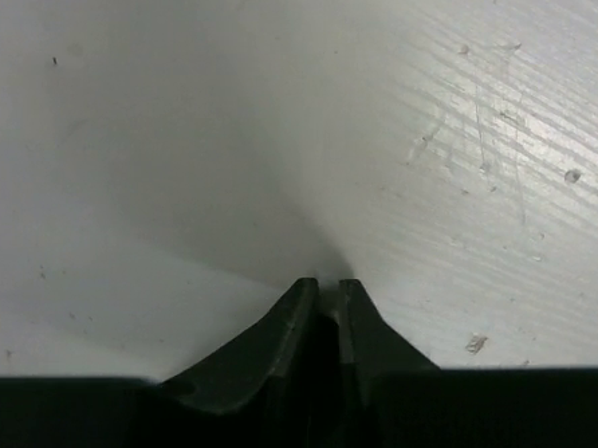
farthest of the point at (366, 146) and the point at (23, 307): point at (23, 307)
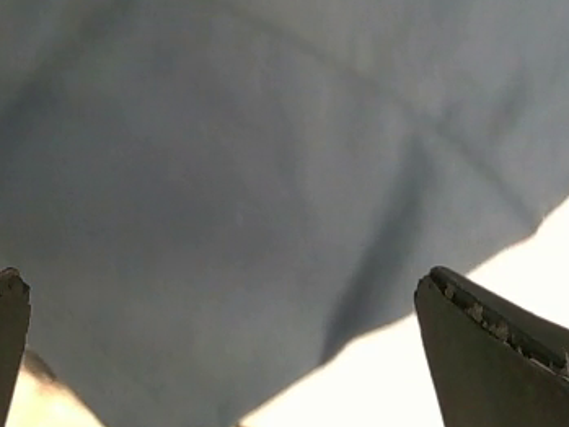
farthest of the point at (537, 271) and the point at (390, 49): point at (537, 271)
